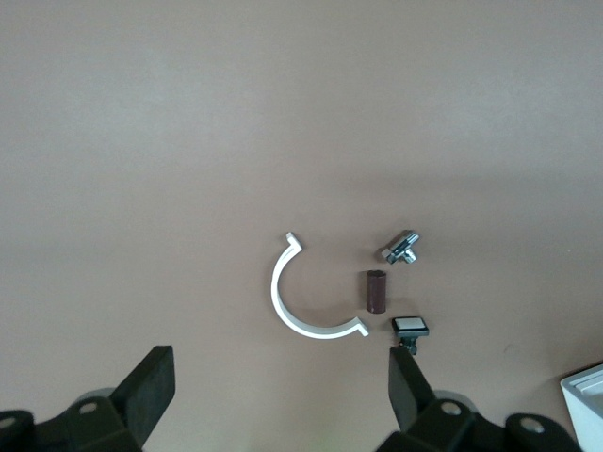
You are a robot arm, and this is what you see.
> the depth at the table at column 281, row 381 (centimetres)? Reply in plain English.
Its depth is about 60.8 centimeters.
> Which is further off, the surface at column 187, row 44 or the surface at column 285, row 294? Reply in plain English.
The surface at column 285, row 294 sits farther back.
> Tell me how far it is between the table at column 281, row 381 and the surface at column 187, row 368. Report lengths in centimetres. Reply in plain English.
I'd say 15.7 centimeters.
